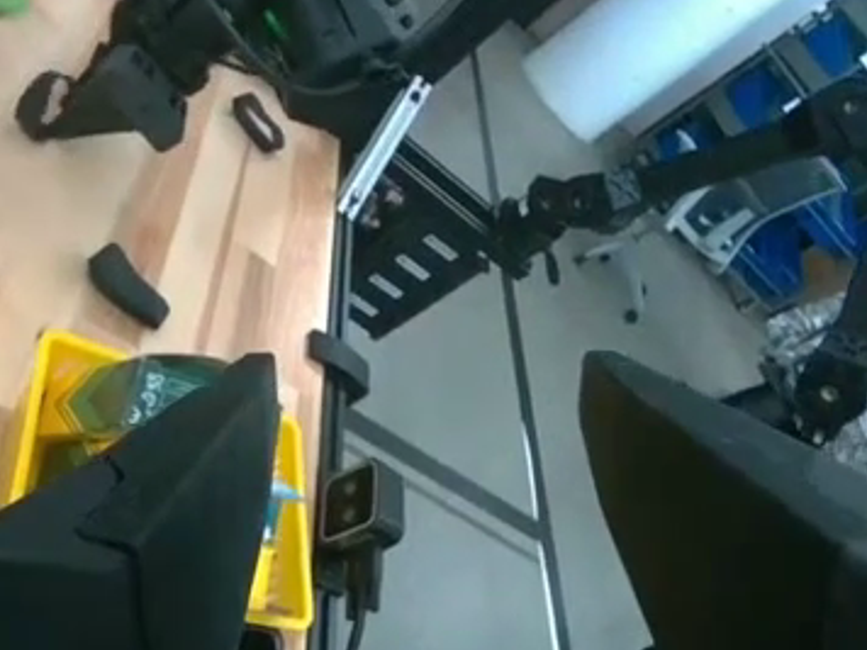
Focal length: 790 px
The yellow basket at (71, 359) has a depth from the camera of 363 mm.
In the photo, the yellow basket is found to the left of the gripper.
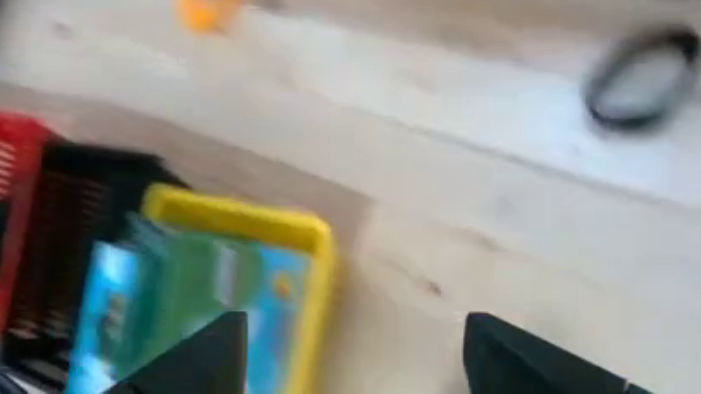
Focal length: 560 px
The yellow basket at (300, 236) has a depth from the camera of 274 mm.
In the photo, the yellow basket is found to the left of the gripper.
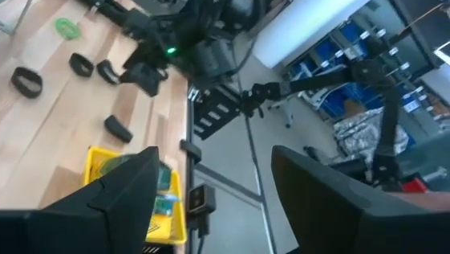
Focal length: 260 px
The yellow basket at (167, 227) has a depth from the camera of 333 mm.
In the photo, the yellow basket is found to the left of the gripper.
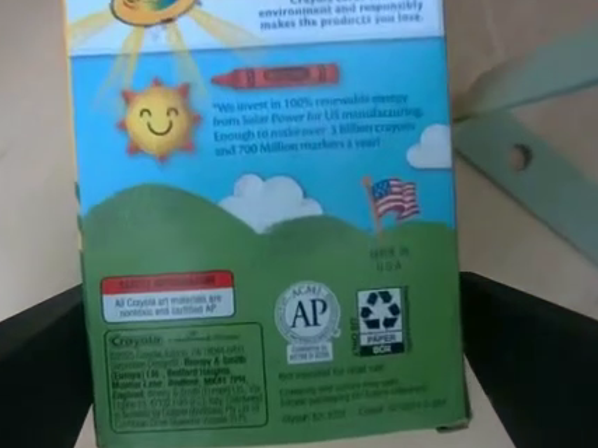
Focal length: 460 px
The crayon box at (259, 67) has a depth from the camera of 82 mm.
